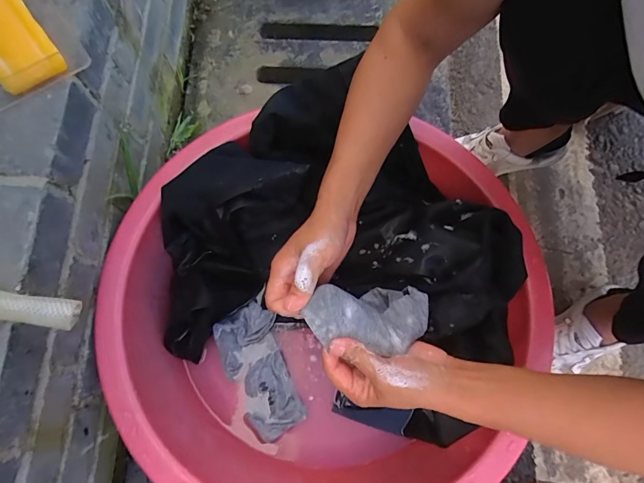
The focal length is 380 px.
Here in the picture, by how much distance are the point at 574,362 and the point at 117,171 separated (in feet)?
2.217

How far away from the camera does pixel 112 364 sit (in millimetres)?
440

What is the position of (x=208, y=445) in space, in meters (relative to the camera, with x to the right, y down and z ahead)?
(-0.141, 0.255, 0.478)

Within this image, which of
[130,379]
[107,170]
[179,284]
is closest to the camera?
[130,379]

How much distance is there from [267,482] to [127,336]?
0.246m

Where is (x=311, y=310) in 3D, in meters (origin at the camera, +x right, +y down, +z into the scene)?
(-0.009, 0.065, 0.358)

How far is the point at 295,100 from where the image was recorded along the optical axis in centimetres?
49.9

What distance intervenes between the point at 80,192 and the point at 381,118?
1.113ft

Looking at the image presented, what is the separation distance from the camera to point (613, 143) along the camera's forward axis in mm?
687

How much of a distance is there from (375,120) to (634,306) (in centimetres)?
36.2

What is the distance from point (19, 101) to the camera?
0.386m

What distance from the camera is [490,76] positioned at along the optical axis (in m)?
0.719

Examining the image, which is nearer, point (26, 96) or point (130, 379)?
point (26, 96)

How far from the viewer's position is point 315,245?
35.5 centimetres

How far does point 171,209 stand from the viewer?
1.515ft

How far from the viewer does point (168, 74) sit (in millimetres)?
649

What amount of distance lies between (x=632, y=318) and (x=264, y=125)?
0.490 m

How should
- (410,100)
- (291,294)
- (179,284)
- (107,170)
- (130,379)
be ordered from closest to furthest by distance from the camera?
(291,294) → (410,100) → (130,379) → (107,170) → (179,284)

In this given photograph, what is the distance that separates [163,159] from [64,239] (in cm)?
25.8

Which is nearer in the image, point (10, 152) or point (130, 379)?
point (10, 152)

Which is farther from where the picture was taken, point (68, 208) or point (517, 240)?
point (517, 240)

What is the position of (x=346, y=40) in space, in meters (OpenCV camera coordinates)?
(0.048, -0.393, 0.750)

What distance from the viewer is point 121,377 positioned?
0.434m
